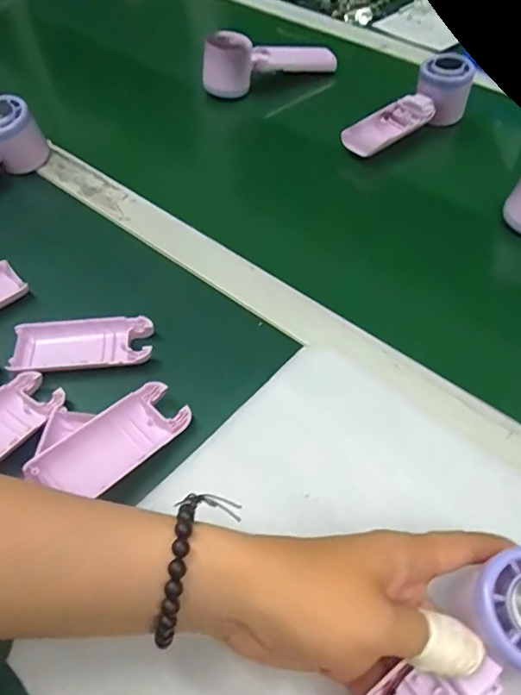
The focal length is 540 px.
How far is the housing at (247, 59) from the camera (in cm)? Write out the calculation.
Endpoints: (202, 65), (337, 65)
True size: about 16.0 cm
Size in the image = 337 - 202 = 135 px
Distance = focal length * true size / size in the image = 540 * 16.0 / 135 = 64.0 cm
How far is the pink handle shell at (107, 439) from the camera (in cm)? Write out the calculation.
Endpoints: (29, 479), (167, 387)
True size: about 10.7 cm
Size in the image = sqrt((167 - 29)^2 + (479 - 387)^2) = 166 px
Distance = focal length * true size / size in the image = 540 * 10.7 / 166 = 34.8 cm
